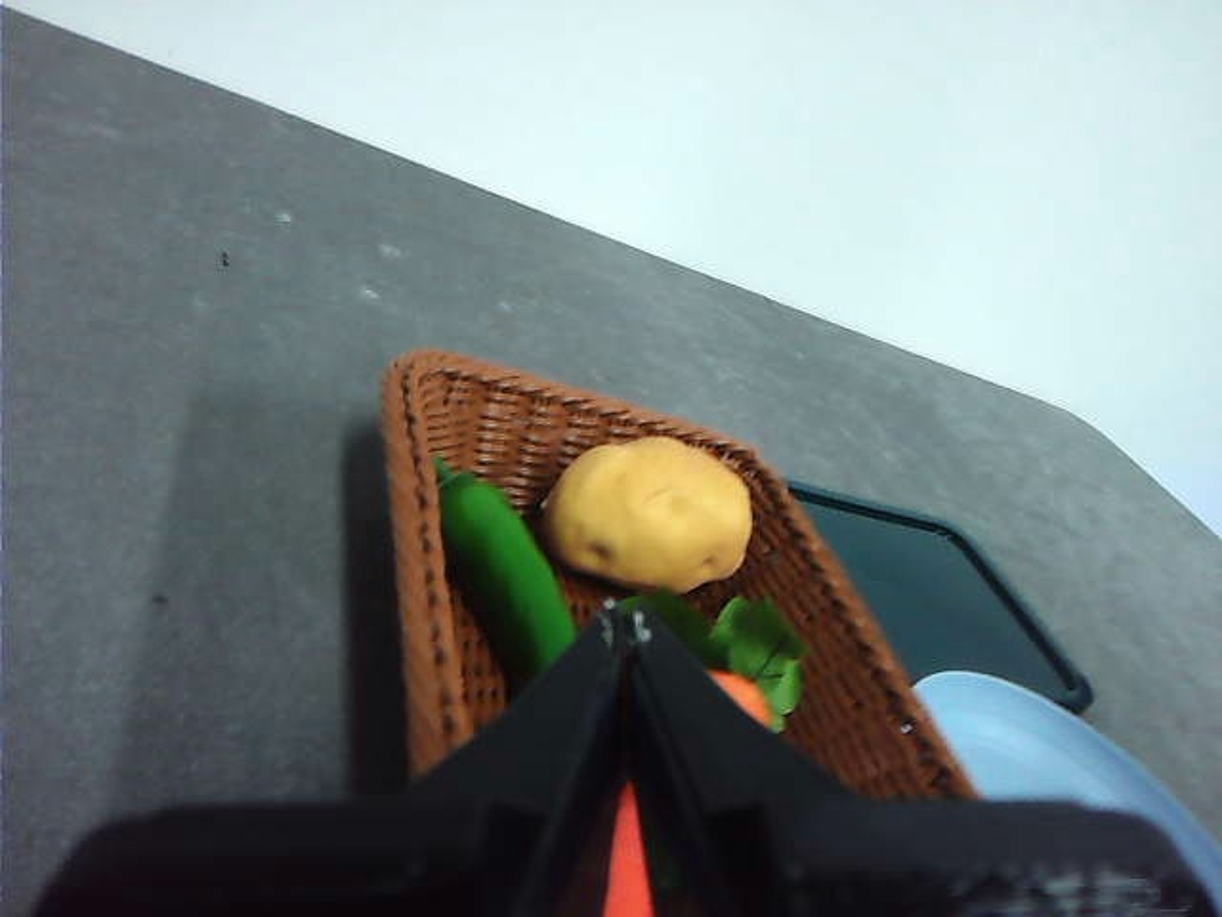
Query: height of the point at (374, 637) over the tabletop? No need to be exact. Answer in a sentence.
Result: Relative to the tabletop, the height of the point at (374, 637) is 0 centimeters.
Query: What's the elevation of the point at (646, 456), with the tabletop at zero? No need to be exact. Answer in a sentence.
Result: Measured up from the tabletop, the point at (646, 456) is at 7 centimeters.
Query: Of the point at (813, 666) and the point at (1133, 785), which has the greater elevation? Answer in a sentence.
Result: Of the point at (813, 666) and the point at (1133, 785), the point at (813, 666) is higher.
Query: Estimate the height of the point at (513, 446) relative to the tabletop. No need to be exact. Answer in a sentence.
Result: Measured up from the tabletop, the point at (513, 446) is at 4 centimeters.
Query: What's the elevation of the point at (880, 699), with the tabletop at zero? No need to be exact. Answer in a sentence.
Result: Relative to the tabletop, the height of the point at (880, 699) is 5 centimeters.
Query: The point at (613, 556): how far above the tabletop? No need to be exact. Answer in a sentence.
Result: Relative to the tabletop, the height of the point at (613, 556) is 4 centimeters.
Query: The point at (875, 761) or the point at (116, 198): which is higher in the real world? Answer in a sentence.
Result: Of the point at (875, 761) and the point at (116, 198), the point at (875, 761) is higher.
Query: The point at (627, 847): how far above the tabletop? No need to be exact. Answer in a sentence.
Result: Relative to the tabletop, the height of the point at (627, 847) is 6 centimeters.
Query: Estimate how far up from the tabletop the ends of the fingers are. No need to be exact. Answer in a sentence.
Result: The tool tip's height over the tabletop is 15 centimeters.
